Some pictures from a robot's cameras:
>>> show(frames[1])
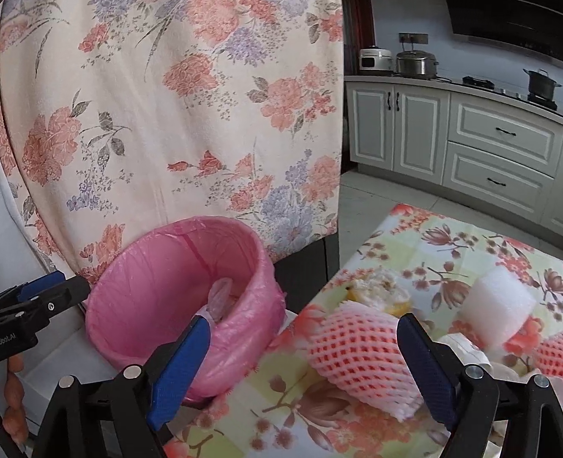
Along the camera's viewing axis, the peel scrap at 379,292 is 0.262 meters out.
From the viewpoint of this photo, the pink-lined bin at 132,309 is 0.334 meters away.
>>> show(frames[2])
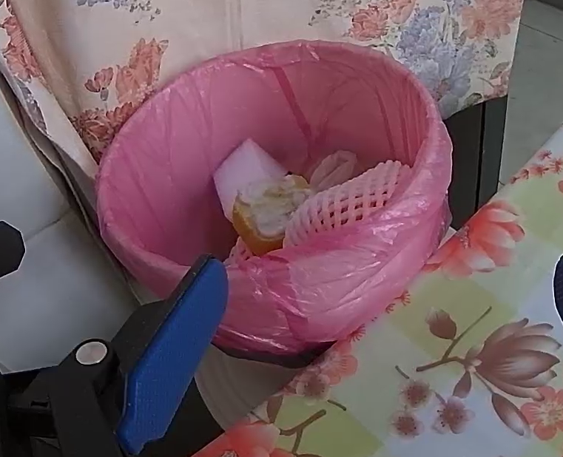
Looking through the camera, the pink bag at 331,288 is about 0.215 meters away.
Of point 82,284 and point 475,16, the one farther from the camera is point 475,16.
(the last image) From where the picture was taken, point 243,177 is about 0.397 meters away.
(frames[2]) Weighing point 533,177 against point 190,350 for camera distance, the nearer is point 190,350.
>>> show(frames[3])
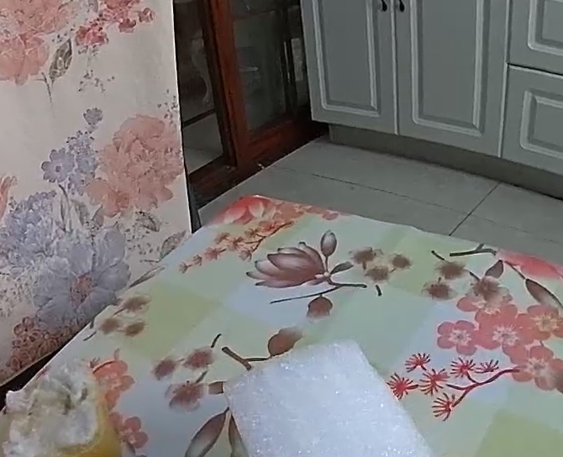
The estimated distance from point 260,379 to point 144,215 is 0.486 meters.
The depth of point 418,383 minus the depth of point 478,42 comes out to -1.190 meters.
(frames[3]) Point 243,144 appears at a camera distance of 1.984 meters.
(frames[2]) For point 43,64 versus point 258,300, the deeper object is point 43,64.
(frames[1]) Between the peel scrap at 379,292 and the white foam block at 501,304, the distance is 0.135 meters.
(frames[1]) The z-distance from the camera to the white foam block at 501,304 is 0.175 meters.
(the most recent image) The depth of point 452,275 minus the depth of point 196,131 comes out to -1.703 meters.
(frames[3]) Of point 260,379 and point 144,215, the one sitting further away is point 144,215.
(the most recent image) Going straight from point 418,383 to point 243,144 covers 1.811 meters.
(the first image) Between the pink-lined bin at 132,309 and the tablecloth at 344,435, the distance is 0.329 meters.
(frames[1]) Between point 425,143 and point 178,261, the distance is 1.627 meters.
